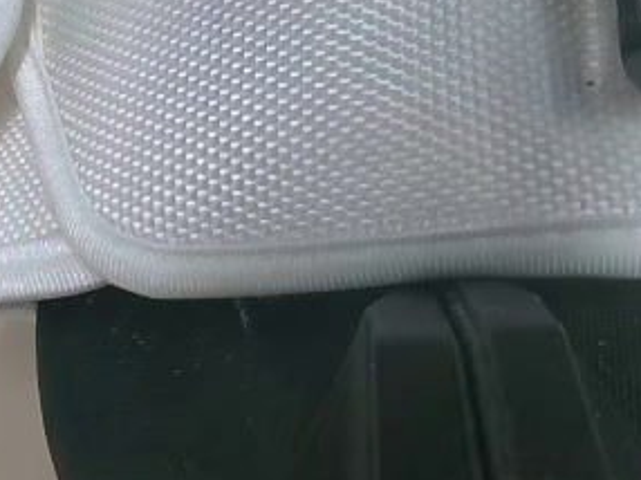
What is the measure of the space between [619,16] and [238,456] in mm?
62

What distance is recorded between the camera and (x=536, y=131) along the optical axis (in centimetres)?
9.0

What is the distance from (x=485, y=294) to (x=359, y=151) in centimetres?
2.5

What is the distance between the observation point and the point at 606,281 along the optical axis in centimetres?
8.8

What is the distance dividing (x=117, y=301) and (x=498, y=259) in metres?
0.051

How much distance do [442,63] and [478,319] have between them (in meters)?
0.034

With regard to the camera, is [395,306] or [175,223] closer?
[395,306]

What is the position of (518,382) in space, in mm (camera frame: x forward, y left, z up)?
(65, -15, -11)

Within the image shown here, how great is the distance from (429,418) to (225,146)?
4.8 cm

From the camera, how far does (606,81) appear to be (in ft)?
0.295

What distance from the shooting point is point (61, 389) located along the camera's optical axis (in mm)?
115

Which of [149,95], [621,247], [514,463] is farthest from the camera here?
[149,95]

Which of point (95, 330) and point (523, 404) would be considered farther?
point (95, 330)

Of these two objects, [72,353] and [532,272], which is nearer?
[532,272]

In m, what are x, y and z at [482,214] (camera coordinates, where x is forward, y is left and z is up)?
(0.089, -0.017, 0.003)

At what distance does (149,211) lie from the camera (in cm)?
10.6

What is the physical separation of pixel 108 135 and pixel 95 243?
0.014 metres

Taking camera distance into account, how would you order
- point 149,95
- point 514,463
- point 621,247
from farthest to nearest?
point 149,95 > point 621,247 > point 514,463

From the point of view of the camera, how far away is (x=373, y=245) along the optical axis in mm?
93

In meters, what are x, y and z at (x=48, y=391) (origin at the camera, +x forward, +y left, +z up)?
(0.116, 0.035, -0.020)

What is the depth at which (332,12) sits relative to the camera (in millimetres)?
96

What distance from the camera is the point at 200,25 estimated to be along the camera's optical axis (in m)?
0.104

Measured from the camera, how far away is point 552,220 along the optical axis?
8.7 cm
